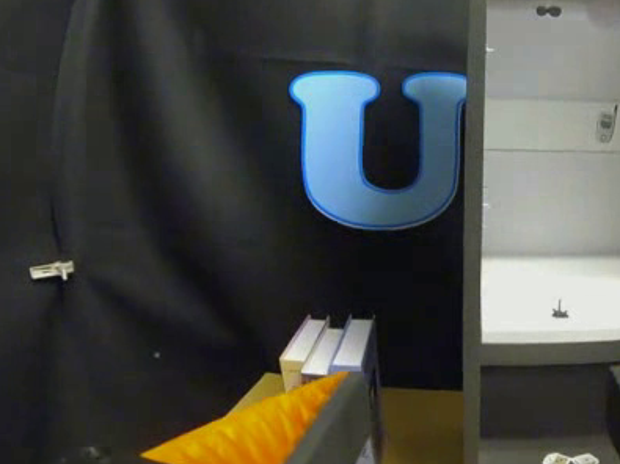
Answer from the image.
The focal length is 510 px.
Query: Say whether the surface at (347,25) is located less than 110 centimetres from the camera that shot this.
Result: yep
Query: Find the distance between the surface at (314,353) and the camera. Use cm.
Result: 60.2 centimetres
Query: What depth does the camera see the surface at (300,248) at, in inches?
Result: 36.7 inches
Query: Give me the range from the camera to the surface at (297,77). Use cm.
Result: 86.7 centimetres
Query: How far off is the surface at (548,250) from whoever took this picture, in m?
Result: 0.655 metres
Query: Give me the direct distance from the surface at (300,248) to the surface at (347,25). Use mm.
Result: 465 millimetres
